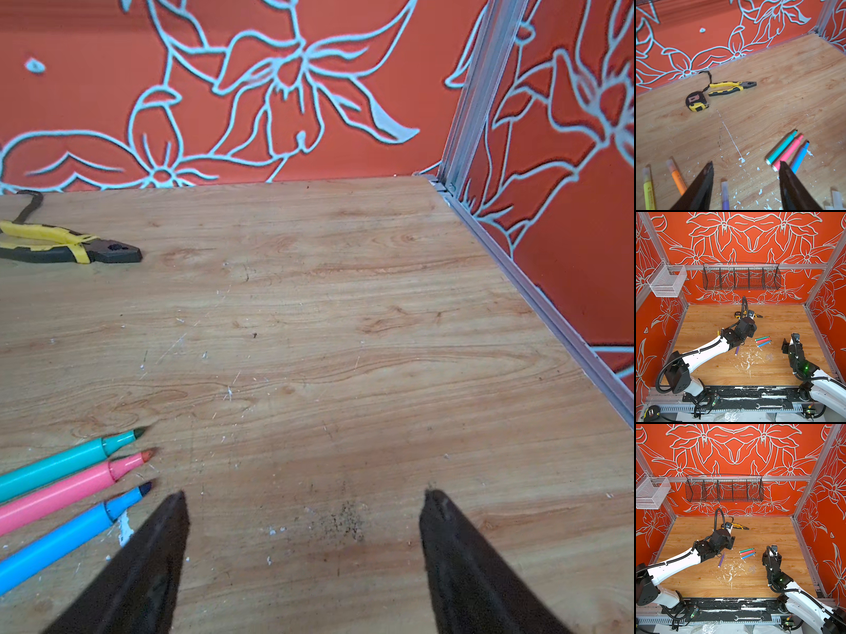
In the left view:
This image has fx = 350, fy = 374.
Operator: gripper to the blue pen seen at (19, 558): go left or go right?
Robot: Left.
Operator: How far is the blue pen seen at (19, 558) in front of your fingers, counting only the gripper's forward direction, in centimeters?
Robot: 5.6 cm.
